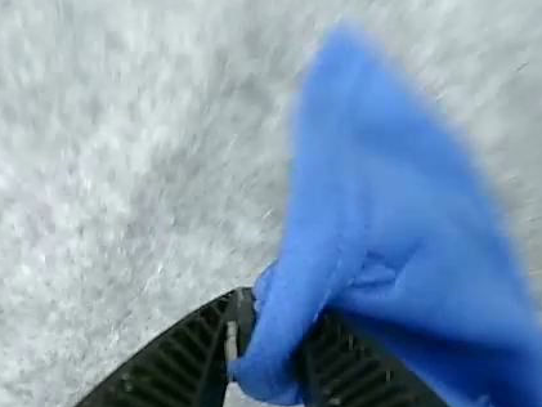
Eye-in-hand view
What is the Euclidean distance between point <63, 350> and point <35, 269>, in mm?
29
Work out how far point <377, 361> is from the camera's viewpoint. I need it in mm.
103
Would you say point <63, 350> sits under 90 mm away from the camera?
No
How far away from the viewer does point <133, 115> sit, in mm?
194
Distance from camera to point <231, 93>: does it exceed 100 mm?
Yes
